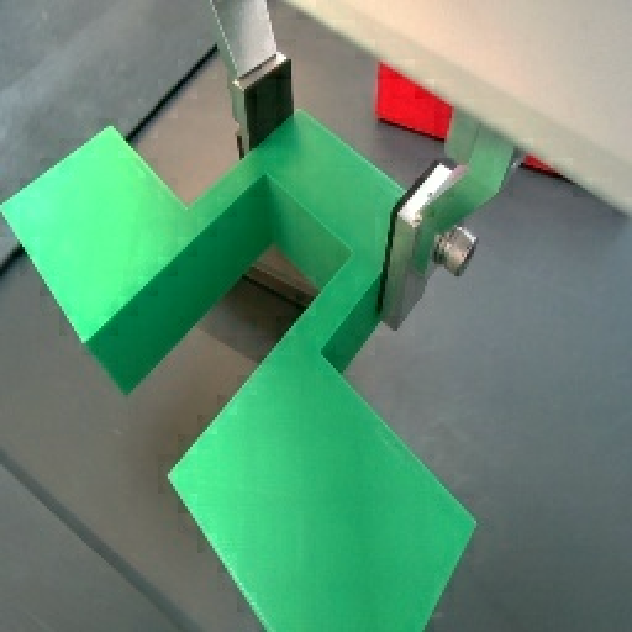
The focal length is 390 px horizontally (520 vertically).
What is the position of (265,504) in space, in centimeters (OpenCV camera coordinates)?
(-1.2, 3.8, 10.2)

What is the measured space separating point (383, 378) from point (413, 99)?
0.691 feet

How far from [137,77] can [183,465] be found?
0.394 meters

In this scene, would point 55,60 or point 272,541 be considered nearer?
point 272,541

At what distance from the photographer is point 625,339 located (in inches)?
10.20

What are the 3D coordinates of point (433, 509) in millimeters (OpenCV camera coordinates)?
(32, 38, 100)

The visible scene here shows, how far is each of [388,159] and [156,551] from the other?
300mm

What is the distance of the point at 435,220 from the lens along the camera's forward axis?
4.43 inches

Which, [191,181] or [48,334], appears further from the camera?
[191,181]

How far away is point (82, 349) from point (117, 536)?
11.5cm

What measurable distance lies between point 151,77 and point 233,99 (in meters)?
0.321

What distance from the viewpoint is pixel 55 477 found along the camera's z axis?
24.2cm

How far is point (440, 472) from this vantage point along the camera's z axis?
228 mm

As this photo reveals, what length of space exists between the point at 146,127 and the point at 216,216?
32.2cm

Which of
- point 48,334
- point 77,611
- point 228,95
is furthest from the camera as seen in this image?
point 228,95

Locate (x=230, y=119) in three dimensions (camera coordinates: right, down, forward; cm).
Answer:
(-8.2, -15.5, 40.4)

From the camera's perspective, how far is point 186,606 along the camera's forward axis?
8.07 inches

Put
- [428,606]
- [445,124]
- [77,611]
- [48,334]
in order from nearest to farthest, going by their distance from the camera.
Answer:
[428,606] → [77,611] → [48,334] → [445,124]

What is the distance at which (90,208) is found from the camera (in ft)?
0.478

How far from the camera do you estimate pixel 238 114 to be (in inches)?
5.99

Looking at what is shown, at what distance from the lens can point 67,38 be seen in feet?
1.203

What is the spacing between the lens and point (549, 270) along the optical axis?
0.289 m

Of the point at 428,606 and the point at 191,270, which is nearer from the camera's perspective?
the point at 428,606
